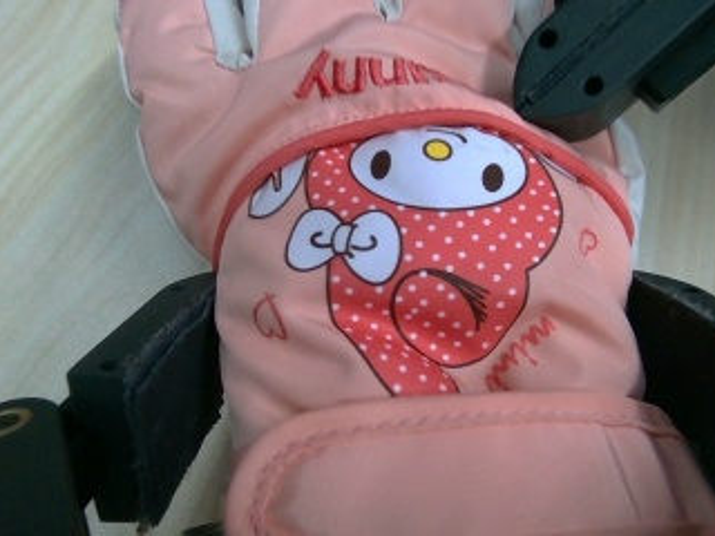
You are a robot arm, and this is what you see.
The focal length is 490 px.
Camera distance of the pink glove at pixel x=412, y=278? A rough figure will do.
Looks like 6 cm.

How much distance lies between pixel x=296, y=79 and pixel x=316, y=237, point to point? A rough figure will do.
I'd say 3 cm.

